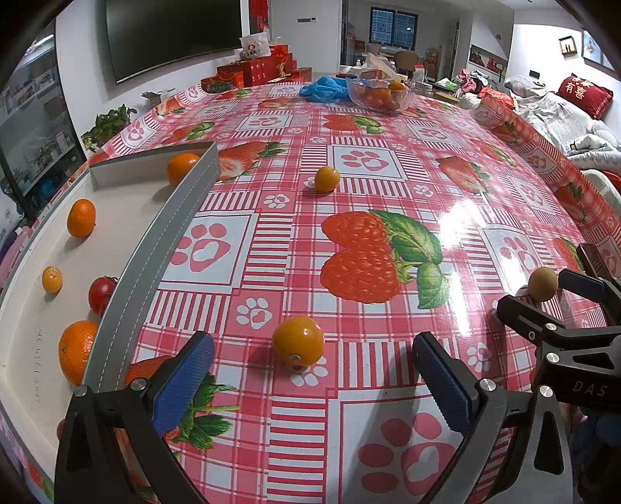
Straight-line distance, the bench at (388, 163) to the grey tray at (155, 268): two hundred twenty-eight millimetres.
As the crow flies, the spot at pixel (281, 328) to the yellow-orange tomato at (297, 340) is nine millimetres.
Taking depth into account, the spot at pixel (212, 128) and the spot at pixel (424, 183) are three hundred ten millimetres apart.
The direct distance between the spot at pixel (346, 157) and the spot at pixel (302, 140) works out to sixty-five millimetres.
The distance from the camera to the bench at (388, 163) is two hundred twenty-four millimetres.
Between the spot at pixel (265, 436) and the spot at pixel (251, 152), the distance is two hundred fifty-seven millimetres.
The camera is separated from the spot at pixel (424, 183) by two hundred four millimetres.
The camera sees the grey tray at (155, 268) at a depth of one hundred twenty-nine millimetres.
